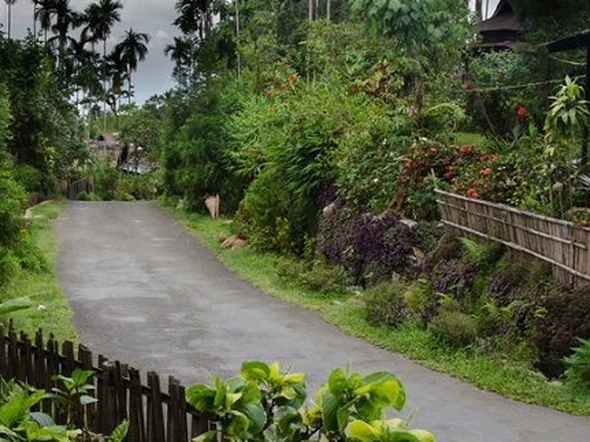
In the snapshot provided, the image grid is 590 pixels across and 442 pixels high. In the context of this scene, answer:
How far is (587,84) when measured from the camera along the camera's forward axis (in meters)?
16.3

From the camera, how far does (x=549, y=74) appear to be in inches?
1066

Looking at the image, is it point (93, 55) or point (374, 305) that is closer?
point (374, 305)

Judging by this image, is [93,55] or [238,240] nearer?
[238,240]

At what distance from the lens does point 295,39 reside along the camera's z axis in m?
41.2

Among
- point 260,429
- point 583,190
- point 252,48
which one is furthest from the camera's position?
point 252,48

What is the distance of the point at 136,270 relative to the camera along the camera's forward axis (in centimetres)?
1730

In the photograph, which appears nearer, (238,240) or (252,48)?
(238,240)

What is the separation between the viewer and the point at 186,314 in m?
13.4

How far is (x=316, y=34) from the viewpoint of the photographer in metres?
26.2

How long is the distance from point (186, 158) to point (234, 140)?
2632mm

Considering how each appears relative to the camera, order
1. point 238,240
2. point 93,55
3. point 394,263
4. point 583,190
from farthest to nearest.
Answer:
point 93,55, point 238,240, point 394,263, point 583,190

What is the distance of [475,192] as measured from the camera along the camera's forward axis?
13123 millimetres

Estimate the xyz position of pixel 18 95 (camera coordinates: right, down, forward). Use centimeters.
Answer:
(-1026, -467, 3213)

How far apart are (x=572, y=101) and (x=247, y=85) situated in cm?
1953

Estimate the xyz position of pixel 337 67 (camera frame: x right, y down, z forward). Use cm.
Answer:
(105, -385, 2242)

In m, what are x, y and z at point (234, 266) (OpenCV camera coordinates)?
(-1.23, 0.91, 18.19)

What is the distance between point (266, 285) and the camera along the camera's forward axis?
1605 centimetres

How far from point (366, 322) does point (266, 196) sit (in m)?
7.26

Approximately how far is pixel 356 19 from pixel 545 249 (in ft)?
68.3

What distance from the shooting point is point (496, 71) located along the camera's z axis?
1043 inches

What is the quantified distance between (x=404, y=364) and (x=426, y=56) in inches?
329

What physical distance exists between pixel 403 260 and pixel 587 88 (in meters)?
5.04
